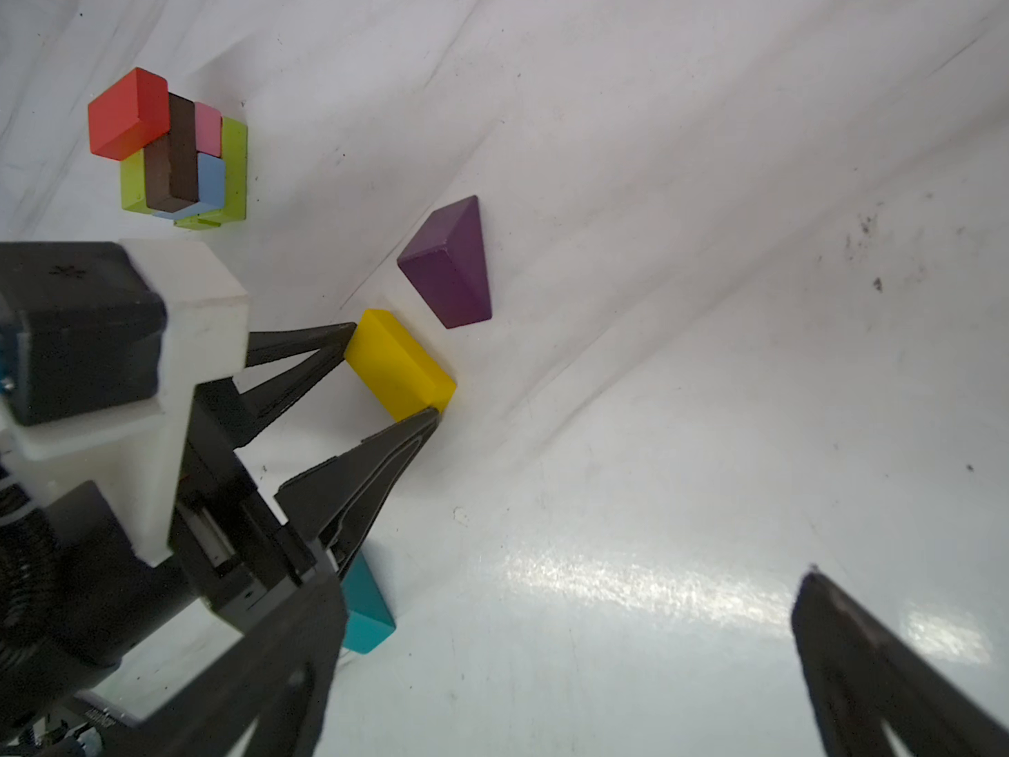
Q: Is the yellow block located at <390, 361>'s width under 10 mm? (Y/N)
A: N
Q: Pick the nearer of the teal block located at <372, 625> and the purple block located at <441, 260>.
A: The purple block
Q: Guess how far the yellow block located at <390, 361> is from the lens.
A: Around 232 mm
